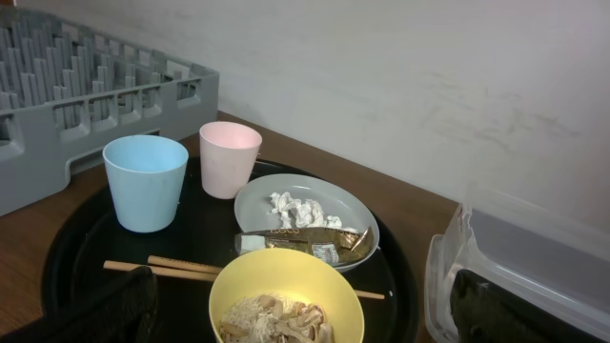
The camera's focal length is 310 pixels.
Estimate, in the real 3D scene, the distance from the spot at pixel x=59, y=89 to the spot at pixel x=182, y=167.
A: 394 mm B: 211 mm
A

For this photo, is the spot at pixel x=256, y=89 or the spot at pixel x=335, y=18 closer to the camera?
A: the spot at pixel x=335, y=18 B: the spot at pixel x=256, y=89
A

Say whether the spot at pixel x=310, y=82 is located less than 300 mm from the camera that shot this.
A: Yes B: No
B

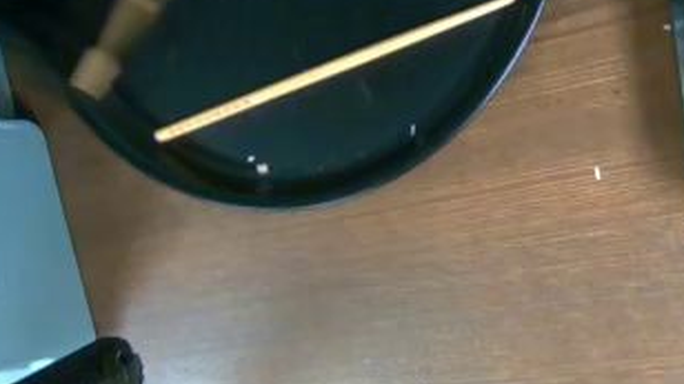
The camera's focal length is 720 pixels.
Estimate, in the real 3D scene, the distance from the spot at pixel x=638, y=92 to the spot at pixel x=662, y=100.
13 mm

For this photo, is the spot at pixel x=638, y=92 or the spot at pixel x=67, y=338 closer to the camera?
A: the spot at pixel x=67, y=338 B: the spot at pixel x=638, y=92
B

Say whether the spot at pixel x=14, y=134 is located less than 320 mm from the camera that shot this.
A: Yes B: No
B

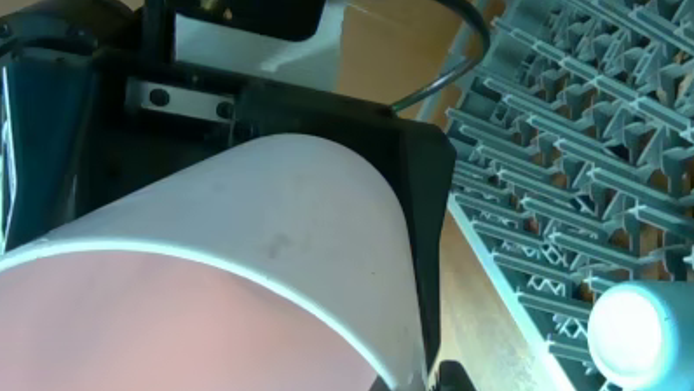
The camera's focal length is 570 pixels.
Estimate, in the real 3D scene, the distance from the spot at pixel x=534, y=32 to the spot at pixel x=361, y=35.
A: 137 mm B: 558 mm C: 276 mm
C

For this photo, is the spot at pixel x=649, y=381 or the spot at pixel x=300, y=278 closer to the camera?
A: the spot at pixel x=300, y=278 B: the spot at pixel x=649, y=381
A

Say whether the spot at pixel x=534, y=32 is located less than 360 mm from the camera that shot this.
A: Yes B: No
B

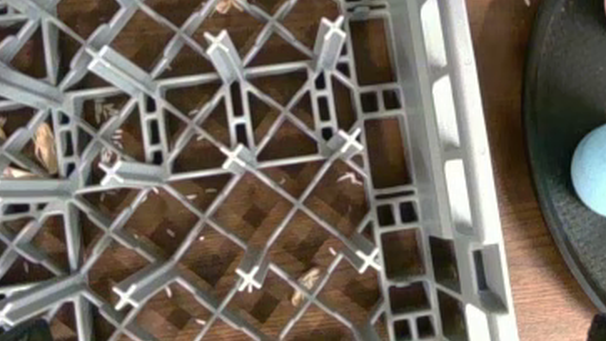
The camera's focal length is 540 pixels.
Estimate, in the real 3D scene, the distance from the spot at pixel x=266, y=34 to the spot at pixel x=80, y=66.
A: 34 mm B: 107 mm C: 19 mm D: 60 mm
B

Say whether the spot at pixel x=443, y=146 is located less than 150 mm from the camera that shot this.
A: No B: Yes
A

